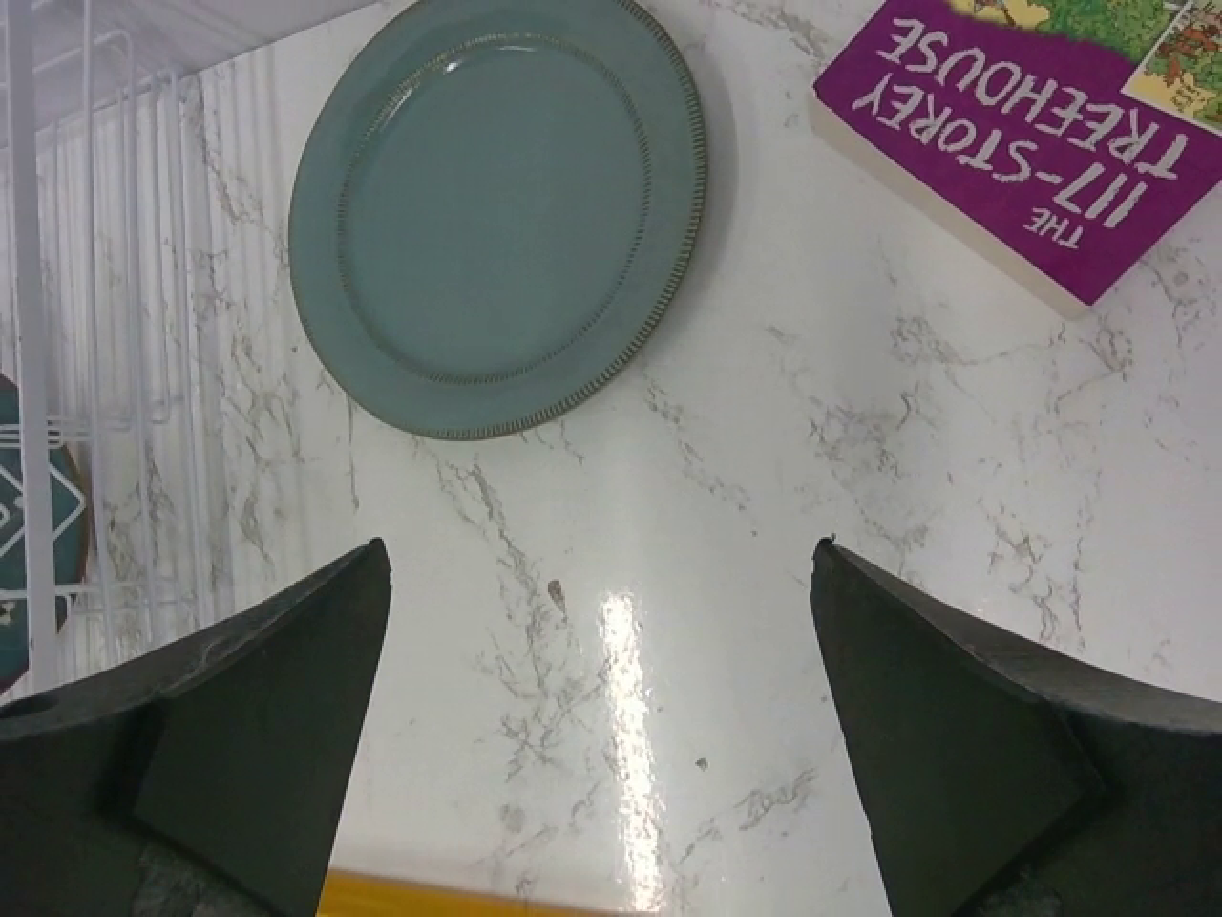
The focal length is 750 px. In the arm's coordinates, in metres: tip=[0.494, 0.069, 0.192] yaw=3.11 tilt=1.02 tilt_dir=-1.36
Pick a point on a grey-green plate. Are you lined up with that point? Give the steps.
Grey-green plate: at (497, 211)
Where the gripper would land if lowered straight down: (751, 552)
Error right in the picture ≈ -0.112 m
Error up in the picture ≈ 0.160 m
Picture right, in the arm's axes = (cos(yaw), sin(yaw)) = (cos(3.11), sin(3.11)) = (-1.000, 0.032)
Picture up, in the arm's axes = (-sin(yaw), cos(yaw)) = (-0.032, -1.000)
Move = error right × picture right + error up × picture up = -0.112 × (-1.000, 0.032) + 0.160 × (-0.032, -1.000) = (0.107, -0.164) m
Goal = tip + move = (0.494, 0.069) + (0.107, -0.164) = (0.601, -0.095) m
Distance to move = √(0.107² + (-0.164)²) = 0.196 m
Lined up (within 0.02 m)? 0.196 ≥ 0.02, so no
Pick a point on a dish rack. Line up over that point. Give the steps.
Dish rack: at (39, 287)
Where the gripper would land if lowered straight down: (751, 552)
Error right in the picture ≈ -0.283 m
Error up in the picture ≈ 0.115 m
Picture right, in the arm's axes = (cos(yaw), sin(yaw)) = (cos(3.11), sin(3.11)) = (-1.000, 0.032)
Picture up, in the arm's axes = (-sin(yaw), cos(yaw)) = (-0.032, -1.000)
Move = error right × picture right + error up × picture up = -0.283 × (-1.000, 0.032) + 0.115 × (-0.032, -1.000) = (0.279, -0.124) m
Goal = tip + move = (0.494, 0.069) + (0.279, -0.124) = (0.773, -0.055) m
Distance to move = √(0.279² + (-0.124)²) = 0.305 m
Lined up before the move (within 0.02 m)? 0.305 ≥ 0.02, so no
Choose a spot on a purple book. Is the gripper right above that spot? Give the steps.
Purple book: at (1041, 134)
Where the gripper would land if lowered straight down: (751, 552)
Error right in the picture ≈ 0.110 m
Error up in the picture ≈ 0.145 m
Picture right, in the arm's axes = (cos(yaw), sin(yaw)) = (cos(3.11), sin(3.11)) = (-1.000, 0.032)
Picture up, in the arm's axes = (-sin(yaw), cos(yaw)) = (-0.032, -1.000)
Move = error right × picture right + error up × picture up = 0.110 × (-1.000, 0.032) + 0.145 × (-0.032, -1.000) = (-0.115, -0.141) m
Goal = tip + move = (0.494, 0.069) + (-0.115, -0.141) = (0.379, -0.072) m
Distance to move = √((-0.115)² + (-0.141)²) = 0.182 m
Lined up (within 0.02 m)? 0.182 ≥ 0.02, so no
